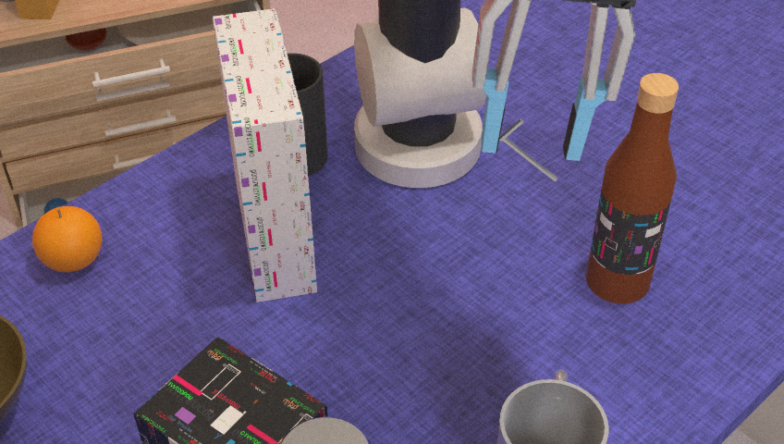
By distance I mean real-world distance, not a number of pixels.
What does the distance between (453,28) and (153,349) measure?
405 mm

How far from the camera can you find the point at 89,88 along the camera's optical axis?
204.5 cm

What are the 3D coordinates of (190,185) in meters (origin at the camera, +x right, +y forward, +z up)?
(-0.207, 1.124, 0.038)

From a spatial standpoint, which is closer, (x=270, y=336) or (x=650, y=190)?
(x=650, y=190)

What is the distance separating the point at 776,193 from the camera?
111.1 cm

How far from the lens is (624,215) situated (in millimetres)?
932

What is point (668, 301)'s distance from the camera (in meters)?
1.011

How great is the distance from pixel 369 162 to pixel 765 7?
1.863ft

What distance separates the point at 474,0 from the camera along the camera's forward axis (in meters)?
1.358

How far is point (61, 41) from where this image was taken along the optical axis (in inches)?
85.01

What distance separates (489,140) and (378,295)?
0.296 meters

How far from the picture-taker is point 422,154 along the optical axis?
43.45 inches

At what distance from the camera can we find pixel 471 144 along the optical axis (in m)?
1.115

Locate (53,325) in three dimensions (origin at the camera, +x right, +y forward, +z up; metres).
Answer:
(-0.308, 0.994, -0.094)

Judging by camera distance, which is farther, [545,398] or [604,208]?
[604,208]

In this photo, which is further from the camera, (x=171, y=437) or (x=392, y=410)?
(x=392, y=410)

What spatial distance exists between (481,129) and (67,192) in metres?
1.468
